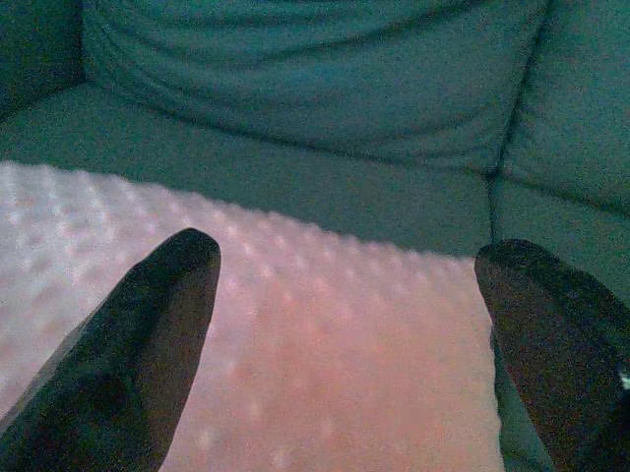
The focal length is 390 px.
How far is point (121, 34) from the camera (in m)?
0.41
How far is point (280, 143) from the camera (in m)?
0.42
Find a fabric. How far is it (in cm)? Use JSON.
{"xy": [409, 81], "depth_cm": 38.8}
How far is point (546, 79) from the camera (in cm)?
40.2
